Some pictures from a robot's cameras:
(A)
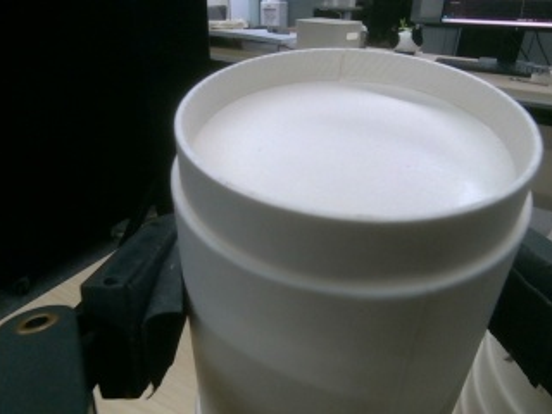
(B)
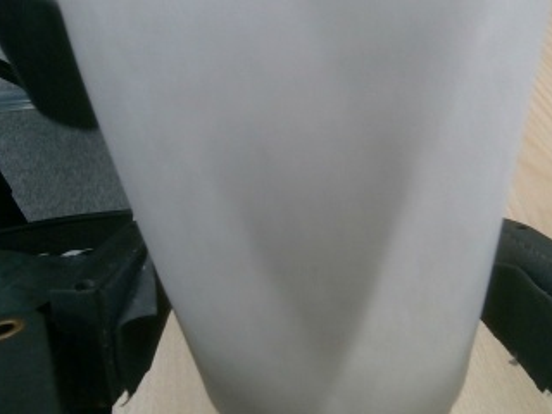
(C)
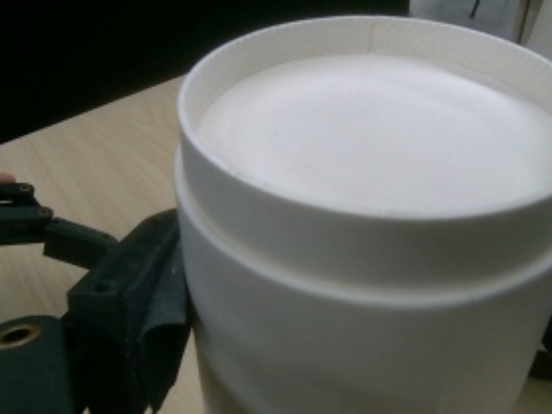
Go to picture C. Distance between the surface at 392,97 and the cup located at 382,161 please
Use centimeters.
1.9 centimetres
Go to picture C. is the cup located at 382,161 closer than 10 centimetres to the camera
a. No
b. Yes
b
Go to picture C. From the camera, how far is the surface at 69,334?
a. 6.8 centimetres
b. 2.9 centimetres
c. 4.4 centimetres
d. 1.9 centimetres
a
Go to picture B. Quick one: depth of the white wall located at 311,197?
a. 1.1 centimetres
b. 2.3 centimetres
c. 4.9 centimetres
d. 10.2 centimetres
c
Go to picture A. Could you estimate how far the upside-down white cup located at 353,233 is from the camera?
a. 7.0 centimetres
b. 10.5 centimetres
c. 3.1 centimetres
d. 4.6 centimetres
d
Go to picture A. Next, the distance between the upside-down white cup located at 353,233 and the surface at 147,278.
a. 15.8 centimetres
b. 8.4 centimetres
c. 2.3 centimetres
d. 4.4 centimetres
d
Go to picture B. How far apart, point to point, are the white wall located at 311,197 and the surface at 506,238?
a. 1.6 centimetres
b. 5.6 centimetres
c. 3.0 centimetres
b
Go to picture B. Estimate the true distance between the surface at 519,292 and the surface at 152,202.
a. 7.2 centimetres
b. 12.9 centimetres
a
